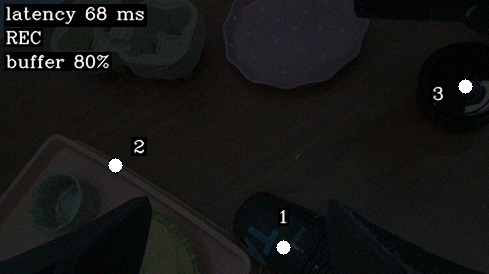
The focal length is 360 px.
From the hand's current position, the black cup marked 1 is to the right.
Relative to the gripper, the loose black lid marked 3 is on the right.
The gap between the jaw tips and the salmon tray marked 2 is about 34 cm.
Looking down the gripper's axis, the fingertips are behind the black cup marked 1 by 7 cm.
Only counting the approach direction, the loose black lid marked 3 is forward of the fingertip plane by 22 cm.
